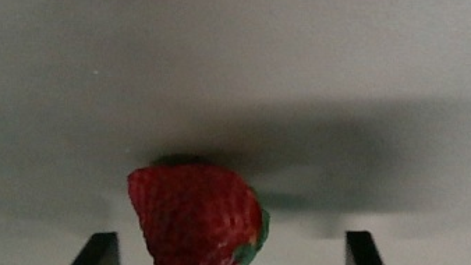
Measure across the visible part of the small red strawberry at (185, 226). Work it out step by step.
Actual size ~ 3.0 cm
Endpoints: (147, 244), (255, 195)
Apparent size = sqrt((255 - 147)**2 + (244 - 195)**2) = 119 px
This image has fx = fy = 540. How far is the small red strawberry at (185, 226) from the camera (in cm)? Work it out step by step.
Depth = focal length * actual size / apparent size = 540 * 3.0 / 119 = 13.6 cm
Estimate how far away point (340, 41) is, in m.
0.125
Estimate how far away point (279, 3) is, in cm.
11.9
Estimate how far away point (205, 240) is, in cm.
13.3
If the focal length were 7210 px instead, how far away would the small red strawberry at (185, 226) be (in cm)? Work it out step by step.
Depth = focal length * actual size / apparent size = 7210 * 3.0 / 119 = 181.8 cm
